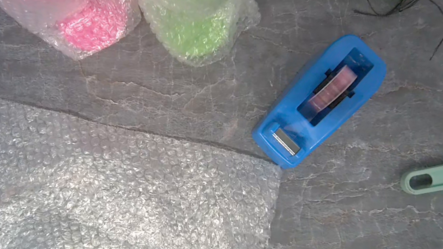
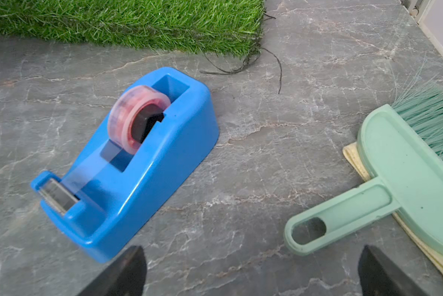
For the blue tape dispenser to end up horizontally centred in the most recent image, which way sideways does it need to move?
Right.
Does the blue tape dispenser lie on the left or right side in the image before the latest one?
Right.
